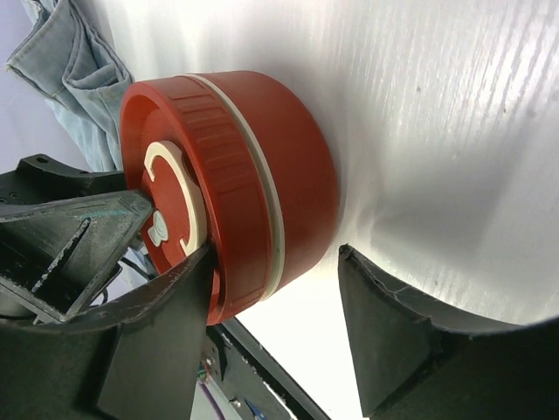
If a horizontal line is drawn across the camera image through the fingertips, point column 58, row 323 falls below it.
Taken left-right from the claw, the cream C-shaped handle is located 4.5 centimeters left.
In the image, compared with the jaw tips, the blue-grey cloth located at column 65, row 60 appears higher.
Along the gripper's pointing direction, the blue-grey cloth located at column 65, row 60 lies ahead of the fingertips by 22.5 centimeters.
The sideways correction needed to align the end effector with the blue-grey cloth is 19.6 centimeters left.
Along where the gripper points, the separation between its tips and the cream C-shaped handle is 2.7 centimeters.
